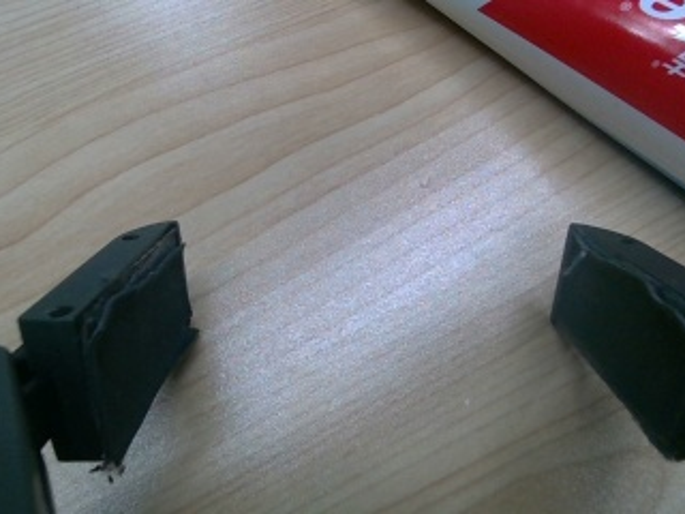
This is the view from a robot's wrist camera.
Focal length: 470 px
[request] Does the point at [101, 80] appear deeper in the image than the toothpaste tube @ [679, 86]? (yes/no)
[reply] yes
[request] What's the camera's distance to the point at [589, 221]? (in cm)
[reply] The point at [589, 221] sits about 11.6 centimeters away.
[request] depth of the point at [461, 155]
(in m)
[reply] About 0.123 meters.
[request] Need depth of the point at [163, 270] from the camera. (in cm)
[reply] The camera is 8.2 centimeters from the point at [163, 270].
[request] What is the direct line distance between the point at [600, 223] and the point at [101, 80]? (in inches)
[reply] Best guess: 5.5 inches.
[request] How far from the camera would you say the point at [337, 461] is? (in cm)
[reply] The depth is 9.2 centimeters.
